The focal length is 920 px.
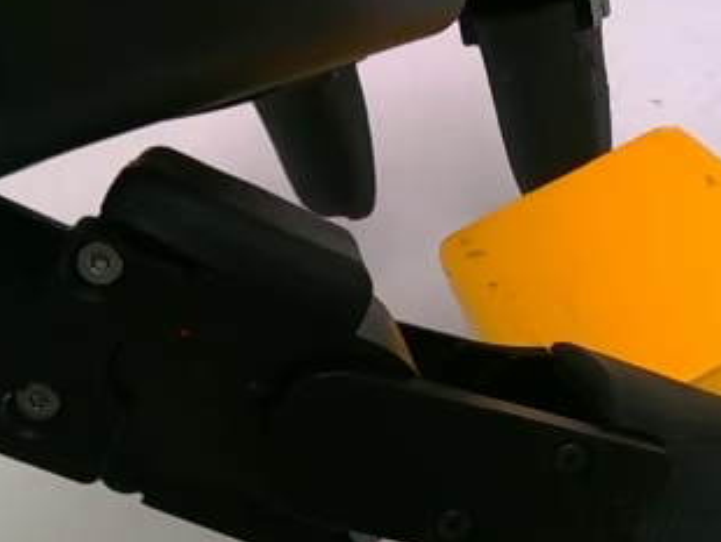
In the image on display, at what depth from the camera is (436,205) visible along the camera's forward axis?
226 millimetres

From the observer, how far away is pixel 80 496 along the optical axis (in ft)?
0.668

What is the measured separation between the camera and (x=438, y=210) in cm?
22.6

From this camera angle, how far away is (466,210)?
0.222 m

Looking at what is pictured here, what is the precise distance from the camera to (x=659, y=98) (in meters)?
0.219

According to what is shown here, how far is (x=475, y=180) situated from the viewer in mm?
228

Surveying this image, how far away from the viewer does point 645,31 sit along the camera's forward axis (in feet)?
0.775

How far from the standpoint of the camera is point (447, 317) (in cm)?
20.3
